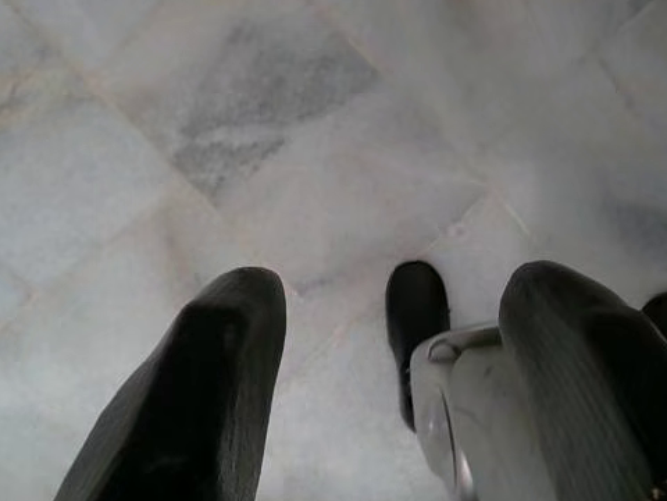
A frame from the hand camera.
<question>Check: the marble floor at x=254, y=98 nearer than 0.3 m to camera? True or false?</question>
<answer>False</answer>
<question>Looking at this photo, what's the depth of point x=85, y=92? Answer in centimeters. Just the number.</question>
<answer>69.2</answer>
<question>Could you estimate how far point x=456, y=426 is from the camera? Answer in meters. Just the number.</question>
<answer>0.264</answer>
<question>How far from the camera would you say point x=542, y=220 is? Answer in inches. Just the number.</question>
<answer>25.5</answer>
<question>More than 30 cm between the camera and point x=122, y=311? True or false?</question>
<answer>True</answer>
